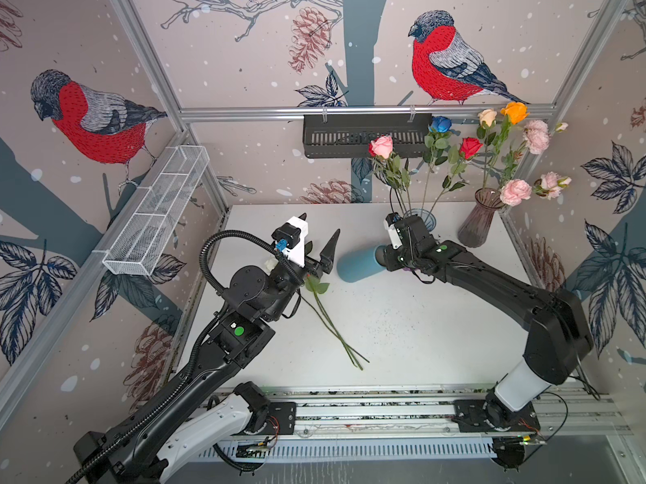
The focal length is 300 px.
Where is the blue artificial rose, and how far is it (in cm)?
(435, 155), 87.1 cm
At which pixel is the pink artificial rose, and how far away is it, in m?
(389, 169), 0.845 m
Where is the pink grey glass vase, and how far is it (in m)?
(474, 231), 1.071 m
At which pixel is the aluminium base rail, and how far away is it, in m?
(392, 413), 0.760 m
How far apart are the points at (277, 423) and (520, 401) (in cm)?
55.7
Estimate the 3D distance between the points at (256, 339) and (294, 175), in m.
0.808
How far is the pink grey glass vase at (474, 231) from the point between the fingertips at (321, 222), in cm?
69.2
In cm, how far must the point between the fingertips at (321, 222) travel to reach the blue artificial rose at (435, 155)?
46.0
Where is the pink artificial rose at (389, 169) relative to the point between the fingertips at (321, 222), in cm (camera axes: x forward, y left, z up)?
24.3, -17.0, 16.1
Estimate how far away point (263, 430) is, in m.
0.722
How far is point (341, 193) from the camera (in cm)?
125.7
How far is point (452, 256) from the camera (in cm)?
60.4
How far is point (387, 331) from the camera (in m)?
0.898
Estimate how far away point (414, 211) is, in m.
0.932
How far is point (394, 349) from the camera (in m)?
0.865
